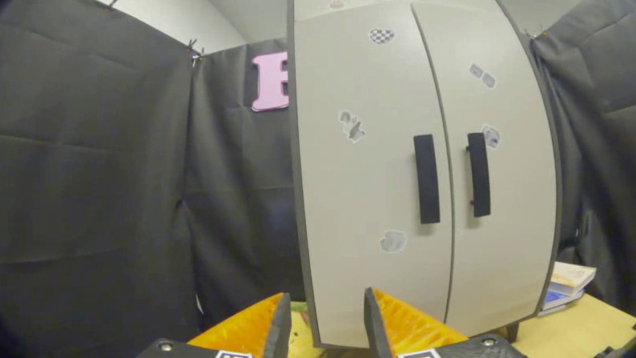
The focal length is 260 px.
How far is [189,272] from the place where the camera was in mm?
1072

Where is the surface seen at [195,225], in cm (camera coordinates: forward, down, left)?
(113.4, 26.2, 60.1)

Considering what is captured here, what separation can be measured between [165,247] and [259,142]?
710mm

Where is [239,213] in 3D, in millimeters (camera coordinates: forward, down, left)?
(1147, 184, 364)

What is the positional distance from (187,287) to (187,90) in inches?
44.43

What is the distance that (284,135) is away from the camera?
3.759 ft

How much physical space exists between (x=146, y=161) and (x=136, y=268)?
519 mm

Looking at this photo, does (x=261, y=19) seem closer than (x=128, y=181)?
No

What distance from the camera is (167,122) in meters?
1.029

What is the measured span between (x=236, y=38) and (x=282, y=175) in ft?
7.510

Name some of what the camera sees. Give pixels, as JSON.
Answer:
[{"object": "cabinet", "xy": [424, 156]}]

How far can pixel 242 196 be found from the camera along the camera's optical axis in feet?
3.764

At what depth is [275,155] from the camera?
3.760 ft

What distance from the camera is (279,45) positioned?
116.6cm

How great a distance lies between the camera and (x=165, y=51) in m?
0.949

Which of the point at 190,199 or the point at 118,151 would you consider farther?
the point at 190,199

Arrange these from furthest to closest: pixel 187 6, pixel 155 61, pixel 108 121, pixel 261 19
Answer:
pixel 261 19 > pixel 187 6 > pixel 155 61 > pixel 108 121

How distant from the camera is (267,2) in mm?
1925
